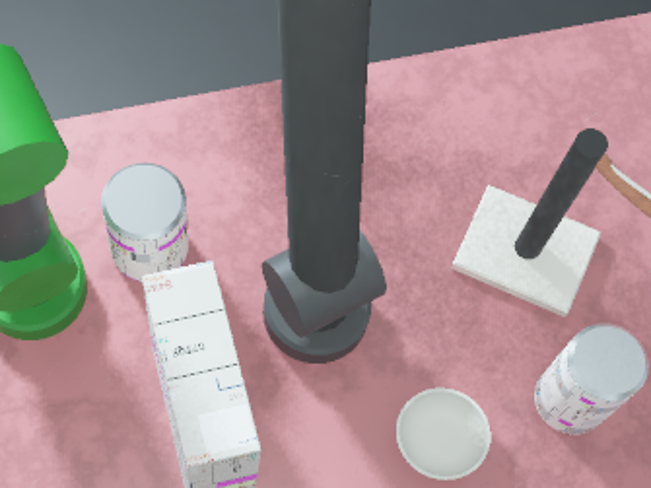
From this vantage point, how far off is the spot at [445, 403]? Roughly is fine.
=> 1.16 meters
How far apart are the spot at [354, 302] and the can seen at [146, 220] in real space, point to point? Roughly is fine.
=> 0.19 meters
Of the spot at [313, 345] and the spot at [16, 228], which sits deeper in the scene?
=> the spot at [313, 345]
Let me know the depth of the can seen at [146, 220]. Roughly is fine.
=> 1.09 meters
